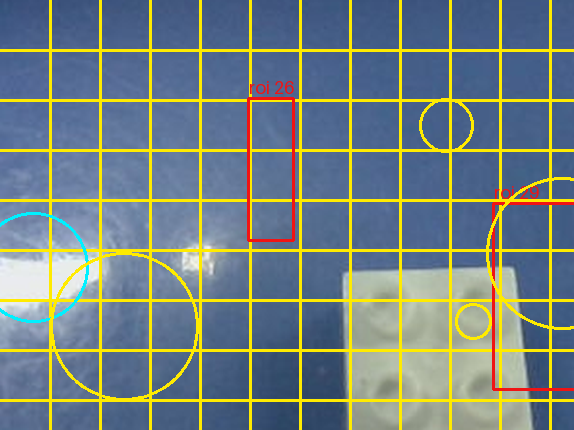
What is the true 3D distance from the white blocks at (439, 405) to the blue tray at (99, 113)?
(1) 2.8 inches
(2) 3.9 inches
2
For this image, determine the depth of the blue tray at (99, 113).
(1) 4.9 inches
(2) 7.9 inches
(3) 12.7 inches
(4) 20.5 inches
2
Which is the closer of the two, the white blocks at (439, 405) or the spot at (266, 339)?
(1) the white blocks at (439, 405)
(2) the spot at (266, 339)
1
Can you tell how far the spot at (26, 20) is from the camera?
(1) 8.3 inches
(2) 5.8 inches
1
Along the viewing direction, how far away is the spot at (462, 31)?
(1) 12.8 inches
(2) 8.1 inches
2
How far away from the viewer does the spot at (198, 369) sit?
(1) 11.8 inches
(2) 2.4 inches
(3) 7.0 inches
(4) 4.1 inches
3
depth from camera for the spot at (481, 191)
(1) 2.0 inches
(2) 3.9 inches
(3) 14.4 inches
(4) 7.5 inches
4
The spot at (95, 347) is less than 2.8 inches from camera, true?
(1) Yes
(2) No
2
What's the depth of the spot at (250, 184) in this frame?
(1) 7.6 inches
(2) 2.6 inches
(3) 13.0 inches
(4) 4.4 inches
1
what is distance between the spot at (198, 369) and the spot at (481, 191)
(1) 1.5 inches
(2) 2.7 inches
2
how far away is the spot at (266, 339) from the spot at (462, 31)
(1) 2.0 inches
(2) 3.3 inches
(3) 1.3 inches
2
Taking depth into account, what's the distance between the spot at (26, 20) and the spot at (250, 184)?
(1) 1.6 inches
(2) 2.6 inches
2
